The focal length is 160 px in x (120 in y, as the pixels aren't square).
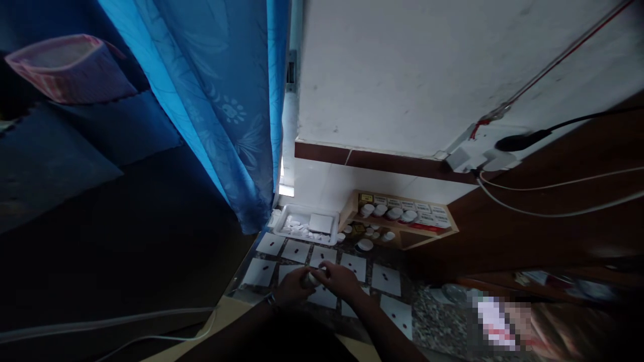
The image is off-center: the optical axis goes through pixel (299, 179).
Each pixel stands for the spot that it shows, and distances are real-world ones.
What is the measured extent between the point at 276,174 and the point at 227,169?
15.6 centimetres

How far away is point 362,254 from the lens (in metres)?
0.658

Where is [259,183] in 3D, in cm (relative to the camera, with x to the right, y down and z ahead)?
(-12.8, 1.5, 50.6)

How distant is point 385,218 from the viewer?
21.43 inches

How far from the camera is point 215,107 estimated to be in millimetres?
287

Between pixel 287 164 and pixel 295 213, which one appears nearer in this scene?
pixel 287 164

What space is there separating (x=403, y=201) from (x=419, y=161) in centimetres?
20.5

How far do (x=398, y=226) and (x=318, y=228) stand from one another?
0.321 m

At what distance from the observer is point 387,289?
1.851ft

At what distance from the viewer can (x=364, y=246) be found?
620 mm

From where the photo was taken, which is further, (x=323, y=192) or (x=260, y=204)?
(x=260, y=204)

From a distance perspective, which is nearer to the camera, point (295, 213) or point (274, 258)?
point (274, 258)

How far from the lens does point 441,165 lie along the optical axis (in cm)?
40.5

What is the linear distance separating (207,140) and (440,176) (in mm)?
622

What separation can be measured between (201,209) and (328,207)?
130.1 cm

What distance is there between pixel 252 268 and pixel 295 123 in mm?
714

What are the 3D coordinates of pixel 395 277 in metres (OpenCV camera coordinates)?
(0.363, 0.491, 0.600)

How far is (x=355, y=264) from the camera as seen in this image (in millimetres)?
631

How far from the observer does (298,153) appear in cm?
97.9

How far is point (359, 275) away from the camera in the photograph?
601mm

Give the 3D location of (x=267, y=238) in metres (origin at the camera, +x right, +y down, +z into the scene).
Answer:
(-0.142, 0.347, 0.709)
